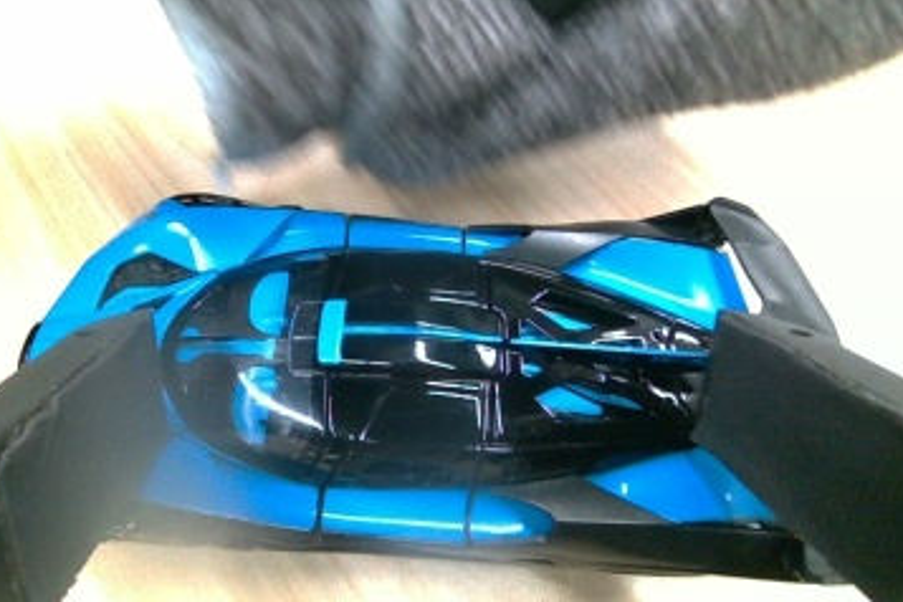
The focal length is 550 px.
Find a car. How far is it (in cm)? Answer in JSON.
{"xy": [433, 378], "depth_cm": 9.0}
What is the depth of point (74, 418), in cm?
6.3
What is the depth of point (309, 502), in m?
0.089
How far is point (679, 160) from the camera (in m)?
0.156
